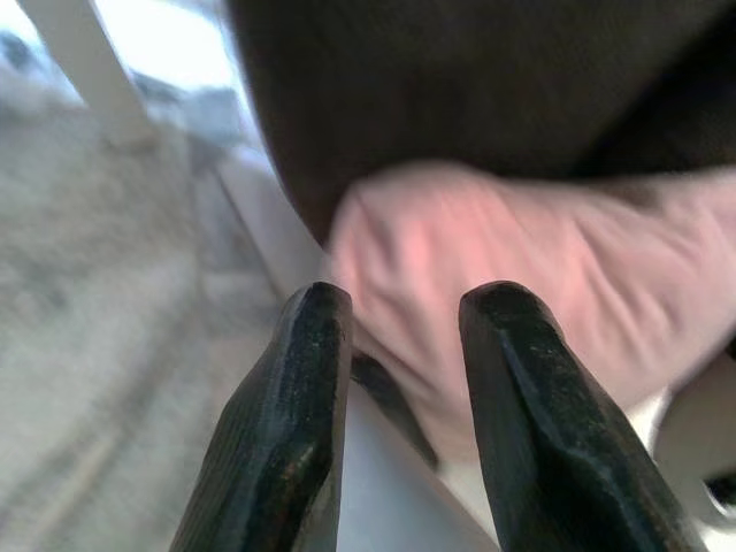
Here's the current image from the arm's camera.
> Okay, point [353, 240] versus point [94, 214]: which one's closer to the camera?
Point [353, 240] is closer.
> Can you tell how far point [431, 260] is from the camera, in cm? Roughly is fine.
Approximately 20cm.
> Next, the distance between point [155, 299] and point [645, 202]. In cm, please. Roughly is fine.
Best guess: 46cm.
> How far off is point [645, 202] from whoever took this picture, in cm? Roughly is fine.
26cm from the camera.
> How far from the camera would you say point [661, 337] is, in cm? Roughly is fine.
It's 24cm away.
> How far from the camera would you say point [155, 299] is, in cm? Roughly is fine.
Estimated at 50cm.
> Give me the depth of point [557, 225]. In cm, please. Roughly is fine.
Close to 23cm.
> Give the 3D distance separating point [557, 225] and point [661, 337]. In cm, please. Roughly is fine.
Looks like 9cm.
